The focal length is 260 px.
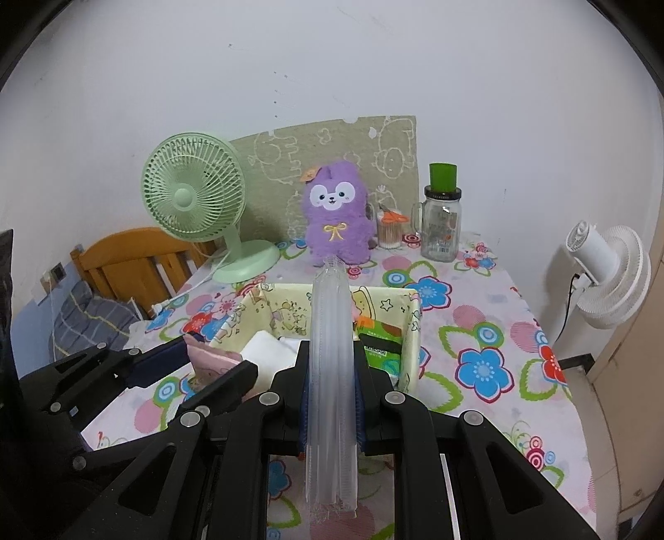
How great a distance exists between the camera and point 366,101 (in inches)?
16.91

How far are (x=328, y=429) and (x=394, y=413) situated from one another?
2.4cm

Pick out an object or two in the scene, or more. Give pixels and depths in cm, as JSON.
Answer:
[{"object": "green tissue packet", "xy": [380, 347], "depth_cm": 24.5}, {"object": "white folded cloth", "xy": [266, 349], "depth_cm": 26.3}, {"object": "flower-patterned table", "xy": [490, 299], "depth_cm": 35.6}, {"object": "purple plush toy", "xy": [336, 212], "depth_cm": 47.1}]

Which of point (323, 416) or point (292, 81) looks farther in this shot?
point (292, 81)

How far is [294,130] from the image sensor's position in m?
0.486

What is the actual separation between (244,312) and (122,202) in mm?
769

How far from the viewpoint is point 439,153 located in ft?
1.537

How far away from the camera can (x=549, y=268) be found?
0.555m

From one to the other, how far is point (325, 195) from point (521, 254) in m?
0.549

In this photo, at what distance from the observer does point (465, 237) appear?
0.535 metres

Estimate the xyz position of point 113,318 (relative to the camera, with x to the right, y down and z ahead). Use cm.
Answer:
(-84.3, 13.3, 72.1)

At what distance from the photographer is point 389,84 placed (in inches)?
15.69

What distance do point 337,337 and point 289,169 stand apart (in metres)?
0.536

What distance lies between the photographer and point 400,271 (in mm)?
460

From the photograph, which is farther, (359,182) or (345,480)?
(359,182)

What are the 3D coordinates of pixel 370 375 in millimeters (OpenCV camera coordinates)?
(15, 33, 89)

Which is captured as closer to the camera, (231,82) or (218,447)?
(218,447)

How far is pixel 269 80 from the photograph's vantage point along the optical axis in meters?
0.418
